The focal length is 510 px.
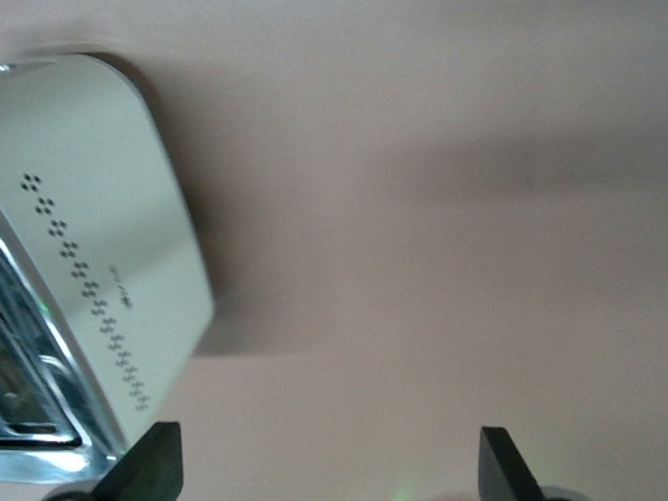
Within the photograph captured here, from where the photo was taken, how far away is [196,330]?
41.8cm

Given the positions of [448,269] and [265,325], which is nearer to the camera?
[448,269]

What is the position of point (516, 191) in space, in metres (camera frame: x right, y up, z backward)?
(0.136, 0.044, -0.371)

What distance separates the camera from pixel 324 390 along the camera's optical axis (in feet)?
1.679

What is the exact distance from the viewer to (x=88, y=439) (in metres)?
0.314

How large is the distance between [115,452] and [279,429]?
0.844ft

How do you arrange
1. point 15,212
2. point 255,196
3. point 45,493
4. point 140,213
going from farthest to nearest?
point 45,493 → point 255,196 → point 140,213 → point 15,212

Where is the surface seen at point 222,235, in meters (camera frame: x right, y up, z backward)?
(-0.094, 0.013, -0.436)

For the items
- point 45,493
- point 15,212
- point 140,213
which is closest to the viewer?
point 15,212

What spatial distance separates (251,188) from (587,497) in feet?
1.601

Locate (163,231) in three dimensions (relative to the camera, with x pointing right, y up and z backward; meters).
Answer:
(-0.123, 0.014, -0.373)

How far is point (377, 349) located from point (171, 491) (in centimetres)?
33.8

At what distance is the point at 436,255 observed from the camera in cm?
41.0

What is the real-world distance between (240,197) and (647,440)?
17.83 inches

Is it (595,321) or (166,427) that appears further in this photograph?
(595,321)

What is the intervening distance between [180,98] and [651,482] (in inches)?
22.99

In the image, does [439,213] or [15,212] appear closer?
[15,212]

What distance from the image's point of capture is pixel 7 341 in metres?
0.281

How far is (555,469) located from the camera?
0.516 meters

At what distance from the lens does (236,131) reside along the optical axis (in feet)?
1.267

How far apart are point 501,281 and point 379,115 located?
0.558ft

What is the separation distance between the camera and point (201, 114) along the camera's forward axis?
384 millimetres

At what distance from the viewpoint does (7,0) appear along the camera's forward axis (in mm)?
367
